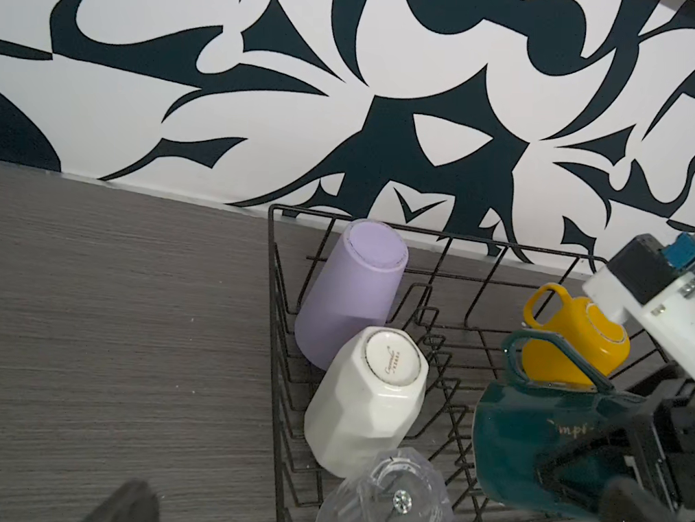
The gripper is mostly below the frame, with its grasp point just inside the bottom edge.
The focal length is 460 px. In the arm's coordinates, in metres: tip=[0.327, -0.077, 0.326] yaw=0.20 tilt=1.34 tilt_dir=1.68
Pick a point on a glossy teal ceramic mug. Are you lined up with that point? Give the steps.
Glossy teal ceramic mug: pixel (537, 434)
Where the gripper would land, going straight down: below the picture
Gap right in the picture ~ 0.167 m
Gap up in the picture ~ 0.113 m
Picture right, in the arm's axes = (cos(yaw), sin(yaw)) = (cos(0.20), sin(0.20)) = (0.980, 0.199)
Picture up, in the arm's axes = (-sin(yaw), cos(yaw)) = (-0.199, 0.980)
Move = gap right * picture right + gap up * picture up = 0.167 * (0.980, 0.199) + 0.113 * (-0.199, 0.980) = (0.141, 0.144) m
Goal = tip + move = (0.327, -0.077) + (0.141, 0.144) = (0.468, 0.067) m
Distance to move = sqrt(0.141**2 + 0.144**2) = 0.202 m
Lined up (within 0.02 m)? 0.202 >= 0.02, so no
